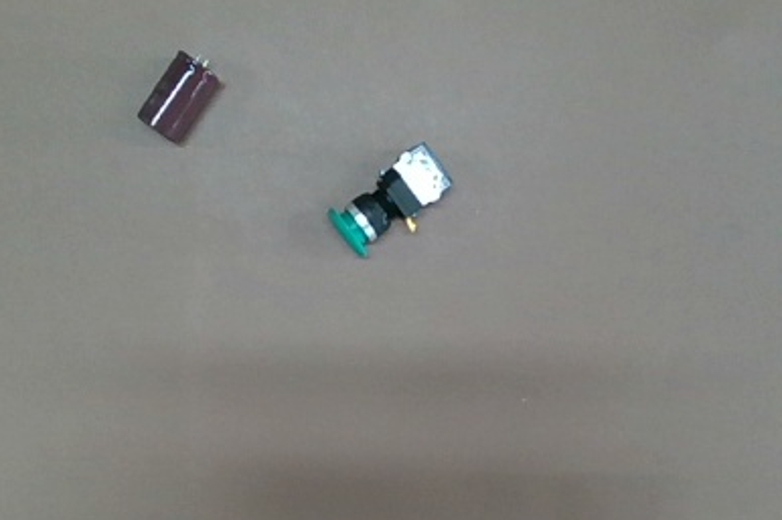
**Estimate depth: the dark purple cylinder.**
About 49.6 centimeters.

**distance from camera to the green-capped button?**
About 51.0 centimeters.

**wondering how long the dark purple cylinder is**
About 5.3 centimeters.

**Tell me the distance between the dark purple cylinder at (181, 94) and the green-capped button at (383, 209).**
About 14.8 centimeters.

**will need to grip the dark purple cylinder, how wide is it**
About 3.2 centimeters.

